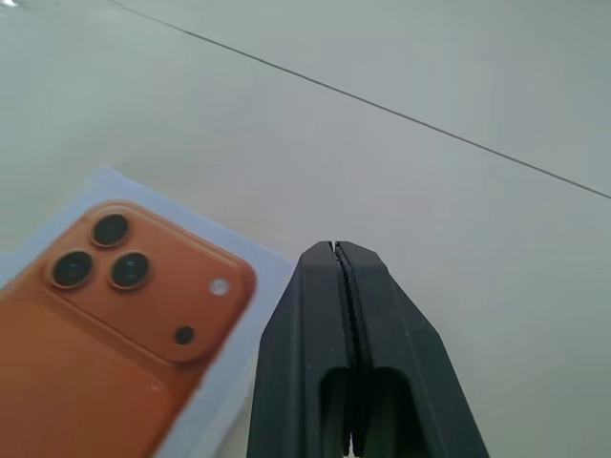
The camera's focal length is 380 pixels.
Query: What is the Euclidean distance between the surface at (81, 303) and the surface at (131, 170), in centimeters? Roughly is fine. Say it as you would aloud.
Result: nine centimetres
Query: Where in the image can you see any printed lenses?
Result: (130, 271)
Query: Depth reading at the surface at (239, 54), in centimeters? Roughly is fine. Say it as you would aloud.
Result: twenty-eight centimetres
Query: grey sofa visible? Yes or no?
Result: no
